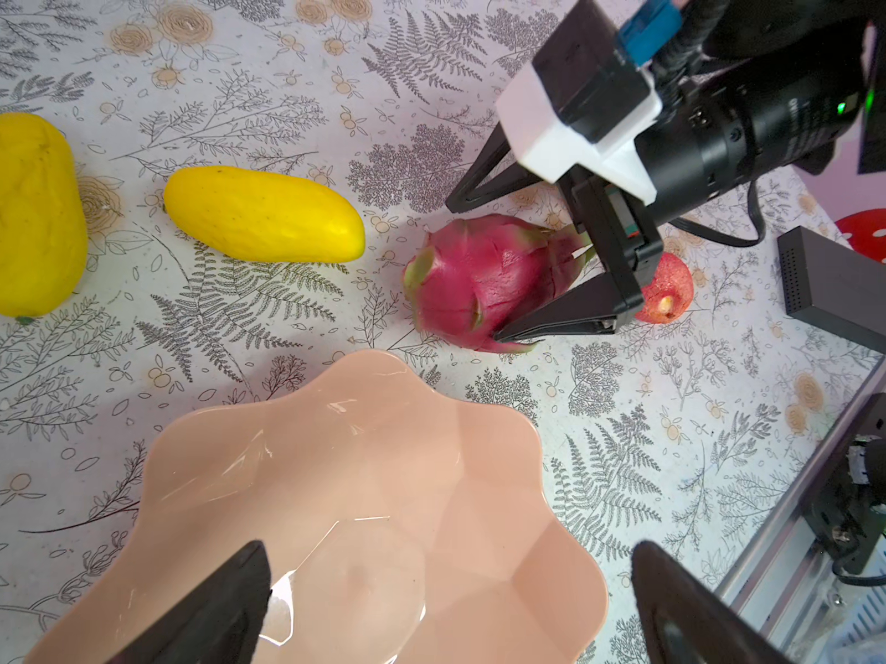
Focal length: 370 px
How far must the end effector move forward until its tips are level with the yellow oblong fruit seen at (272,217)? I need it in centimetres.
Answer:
18.1 centimetres.
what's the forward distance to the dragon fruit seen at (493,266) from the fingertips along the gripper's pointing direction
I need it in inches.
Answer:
5.5 inches.
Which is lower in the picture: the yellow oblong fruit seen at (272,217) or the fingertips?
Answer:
The fingertips are lower in the picture.
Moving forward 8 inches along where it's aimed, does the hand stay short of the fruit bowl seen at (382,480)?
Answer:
no
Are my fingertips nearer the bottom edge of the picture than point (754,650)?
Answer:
No.
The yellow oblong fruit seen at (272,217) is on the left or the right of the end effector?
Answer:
Confirmed: left.
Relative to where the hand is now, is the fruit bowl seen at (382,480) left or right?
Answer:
Left for the fruit bowl seen at (382,480).
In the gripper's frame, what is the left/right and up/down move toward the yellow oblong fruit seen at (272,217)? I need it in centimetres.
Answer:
You'd move 11.2 centimetres to the left and 5.0 centimetres up.
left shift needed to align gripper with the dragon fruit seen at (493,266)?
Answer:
no
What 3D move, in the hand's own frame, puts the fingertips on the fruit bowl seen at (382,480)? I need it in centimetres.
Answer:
The hand-frame displacement from the fingertips to the fruit bowl seen at (382,480) is 4.3 centimetres to the left, 8.4 centimetres down and 10.9 centimetres forward.
